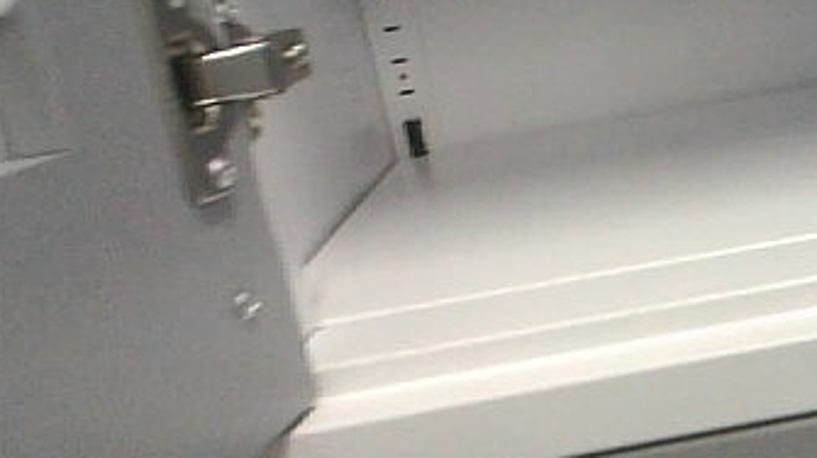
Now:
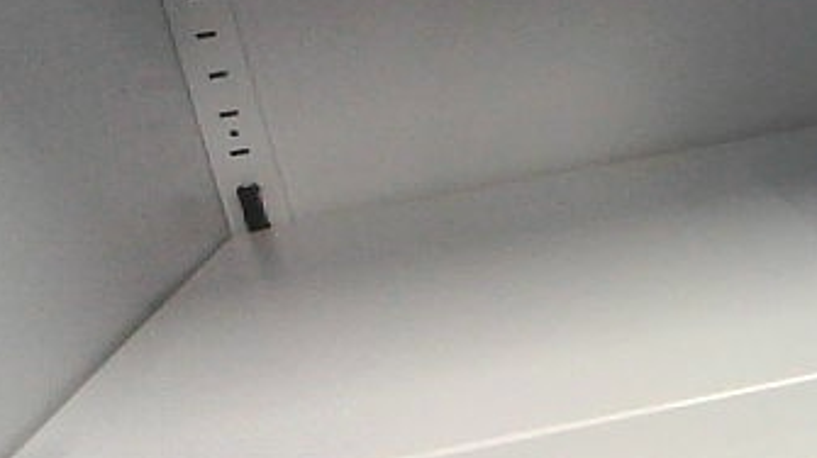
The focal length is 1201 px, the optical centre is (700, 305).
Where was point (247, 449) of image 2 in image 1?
[457, 277]
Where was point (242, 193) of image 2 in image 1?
[408, 125]
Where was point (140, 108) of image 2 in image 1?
[340, 52]
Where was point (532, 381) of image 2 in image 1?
[654, 237]
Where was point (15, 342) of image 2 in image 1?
[285, 209]
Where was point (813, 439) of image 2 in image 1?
out of view
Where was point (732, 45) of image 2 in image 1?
[807, 6]
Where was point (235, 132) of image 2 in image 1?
[404, 76]
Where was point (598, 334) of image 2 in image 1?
[700, 211]
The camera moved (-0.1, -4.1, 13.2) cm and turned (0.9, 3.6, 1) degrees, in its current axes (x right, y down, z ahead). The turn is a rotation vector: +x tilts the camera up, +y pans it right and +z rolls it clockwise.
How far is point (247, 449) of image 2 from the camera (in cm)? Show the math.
Match in image 1: (457, 277)
Lens distortion: small
Corrected for the turn = (457, 277) rotated by (-0.9, -3.6, -1) degrees = (377, 301)
Parallax in y = 301 - 449 = -148 px
Pixels from centre = 301 - 305 = -4 px
Depth = (focal length · move down - pixels from centre · move ahead) / parallax = (1201 · (-4.1) - (-4) · 13.2) / (-148) = (-4924.1 - (-52.8)) / (-148) = -4871.3 / (-148) = 32.9 cm
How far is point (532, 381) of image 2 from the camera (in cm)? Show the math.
Match in image 1: (654, 237)
Lens distortion: small
Corrected for the turn = (654, 237) rotated by (-0.9, -3.6, -1) degrees = (577, 257)
Parallax in y = 257 - 381 = -124 px
Pixels from centre = 257 - 305 = -48 px
Depth = (focal length · move down - pixels from centre · move ahead) / parallax = (1201 · (-4.1) - (-48) · 13.2) / (-124) = (-4924.1 - (-633.6)) / (-124) = -4290.5 / (-124) = 34.6 cm
